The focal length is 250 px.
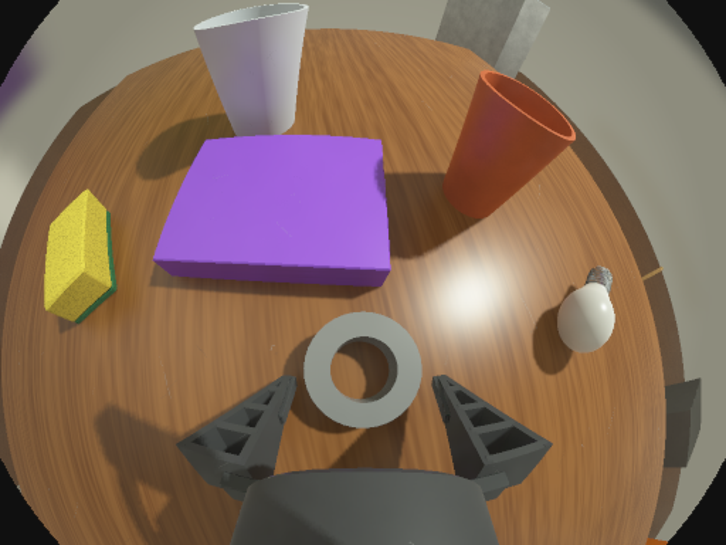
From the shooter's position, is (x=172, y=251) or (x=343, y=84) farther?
(x=343, y=84)

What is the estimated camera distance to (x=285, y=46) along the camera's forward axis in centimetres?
11.7

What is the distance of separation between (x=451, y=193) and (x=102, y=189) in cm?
33.8

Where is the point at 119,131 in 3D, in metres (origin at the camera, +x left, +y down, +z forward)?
(0.327, -0.190, 0.188)

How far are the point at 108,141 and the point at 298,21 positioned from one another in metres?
0.305

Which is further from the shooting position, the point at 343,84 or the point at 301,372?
the point at 343,84

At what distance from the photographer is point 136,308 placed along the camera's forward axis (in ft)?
0.397

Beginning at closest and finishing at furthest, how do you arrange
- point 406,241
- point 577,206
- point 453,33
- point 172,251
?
point 172,251, point 406,241, point 577,206, point 453,33

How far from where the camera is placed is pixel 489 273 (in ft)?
0.539

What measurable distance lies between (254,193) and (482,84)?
14.6 centimetres

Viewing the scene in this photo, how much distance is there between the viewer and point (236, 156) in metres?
0.146

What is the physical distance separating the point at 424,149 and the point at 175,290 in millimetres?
228

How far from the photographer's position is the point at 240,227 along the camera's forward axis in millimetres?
125

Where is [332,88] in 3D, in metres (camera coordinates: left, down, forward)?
(0.035, -0.211, 0.237)

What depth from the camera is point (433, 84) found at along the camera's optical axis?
27.7cm

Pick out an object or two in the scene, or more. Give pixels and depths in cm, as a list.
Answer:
- bulb (587,314): 11.8 cm
- cup (502,145): 11.4 cm
- sponge (88,260): 9.5 cm
- box (281,212): 13.2 cm

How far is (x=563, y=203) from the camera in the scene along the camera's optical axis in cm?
21.6

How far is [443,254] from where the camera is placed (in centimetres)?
16.4
